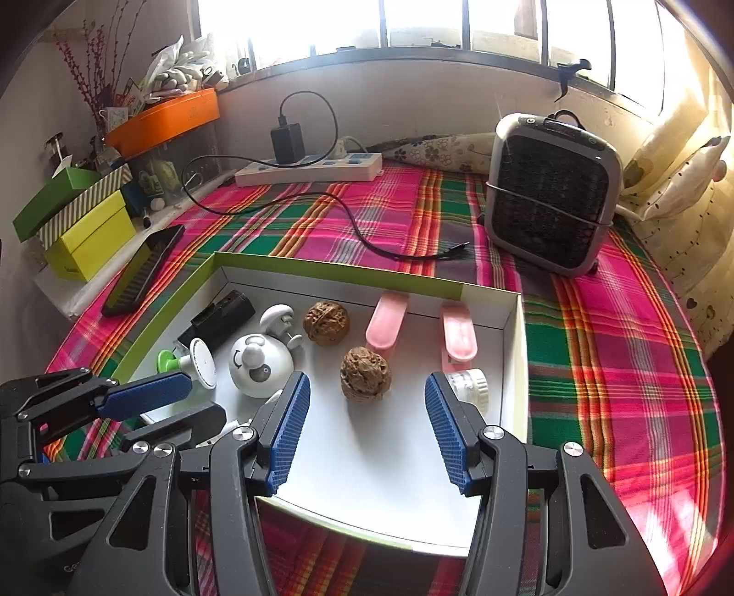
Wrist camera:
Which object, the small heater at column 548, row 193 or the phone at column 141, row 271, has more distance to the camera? The phone.
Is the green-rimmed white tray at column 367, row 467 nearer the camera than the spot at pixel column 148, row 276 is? Yes.
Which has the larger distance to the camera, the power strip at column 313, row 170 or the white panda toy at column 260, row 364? The power strip.
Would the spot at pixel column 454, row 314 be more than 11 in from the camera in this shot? No.
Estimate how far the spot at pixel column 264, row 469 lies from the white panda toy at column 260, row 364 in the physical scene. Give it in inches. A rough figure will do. Approx. 4 in.
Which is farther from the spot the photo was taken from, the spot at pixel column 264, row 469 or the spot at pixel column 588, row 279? The spot at pixel column 588, row 279.
